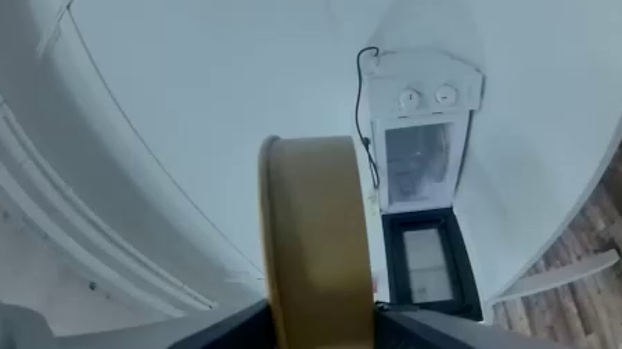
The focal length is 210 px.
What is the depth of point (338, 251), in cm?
10.0
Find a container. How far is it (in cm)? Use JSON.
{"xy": [319, 269], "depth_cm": 9.8}
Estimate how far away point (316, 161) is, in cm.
10.7
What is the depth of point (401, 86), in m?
0.44
